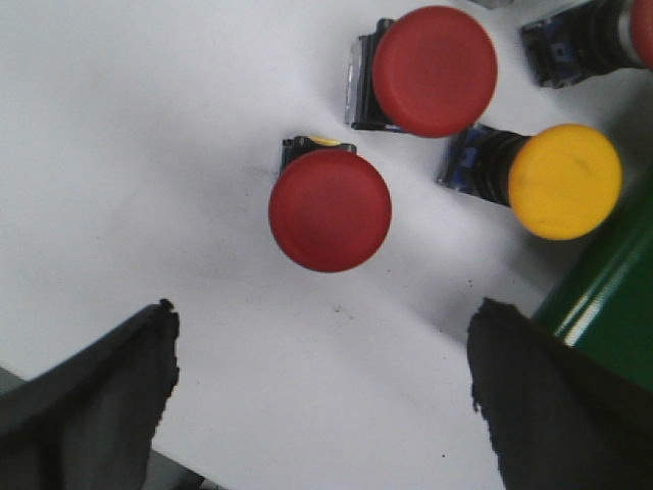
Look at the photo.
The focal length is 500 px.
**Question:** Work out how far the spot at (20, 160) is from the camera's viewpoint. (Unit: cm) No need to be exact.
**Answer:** 21 cm

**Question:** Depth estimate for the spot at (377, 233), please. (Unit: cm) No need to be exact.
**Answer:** 16 cm

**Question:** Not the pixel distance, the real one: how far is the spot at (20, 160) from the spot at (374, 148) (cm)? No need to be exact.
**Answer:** 15 cm

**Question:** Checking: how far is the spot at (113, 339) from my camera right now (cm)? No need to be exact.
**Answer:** 9 cm

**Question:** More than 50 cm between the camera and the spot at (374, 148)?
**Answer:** no

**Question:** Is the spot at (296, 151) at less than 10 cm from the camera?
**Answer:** no

